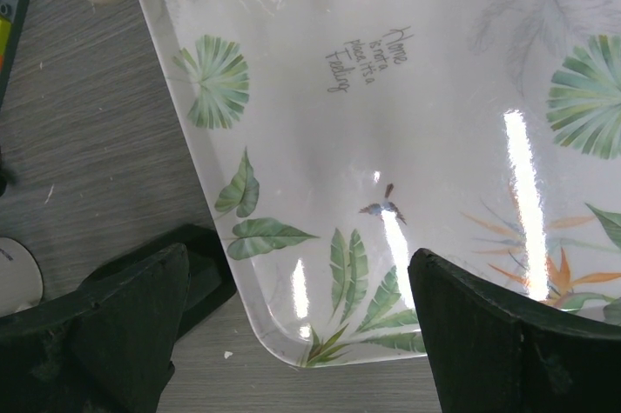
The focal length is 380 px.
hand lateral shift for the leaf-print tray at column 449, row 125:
98mm to the right
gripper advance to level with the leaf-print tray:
119mm
